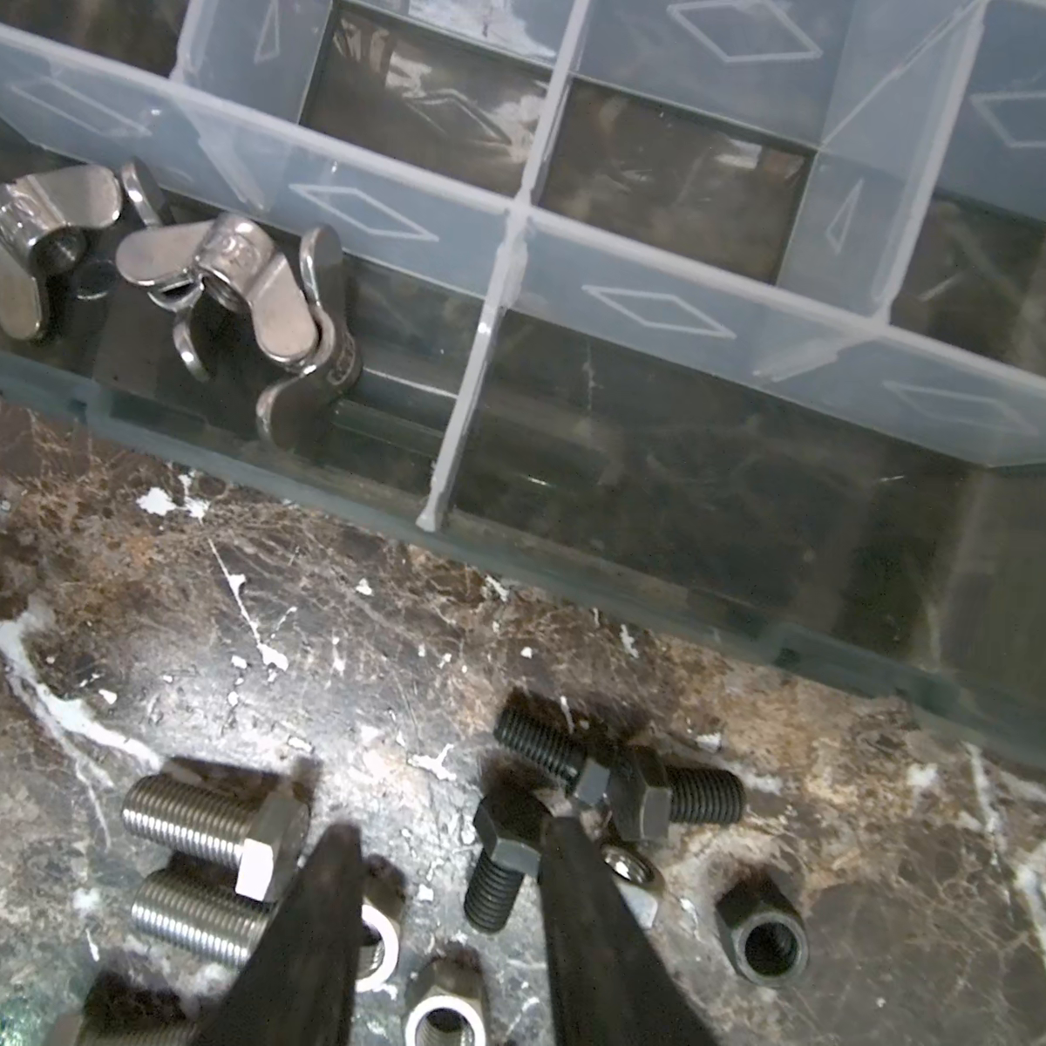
- Which side of the black nut at 758,924 needs a block so the silver screw at 200,822 can't slide sideways into it, left or right, from the camera's view?
- Left
- On the horizontal interval spanning the centers of the black nut at 758,924 and the silver screw at 200,822, which end, left or right, is the black nut at 758,924 at?
- Right
